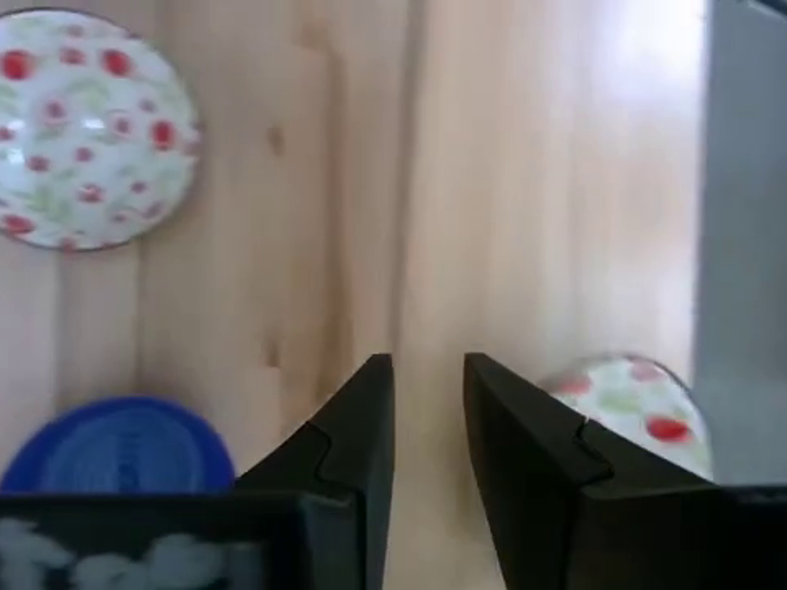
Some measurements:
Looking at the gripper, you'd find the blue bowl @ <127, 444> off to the left in this shot.
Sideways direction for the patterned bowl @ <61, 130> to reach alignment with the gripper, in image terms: right.
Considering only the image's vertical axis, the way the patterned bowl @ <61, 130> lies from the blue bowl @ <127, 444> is up.
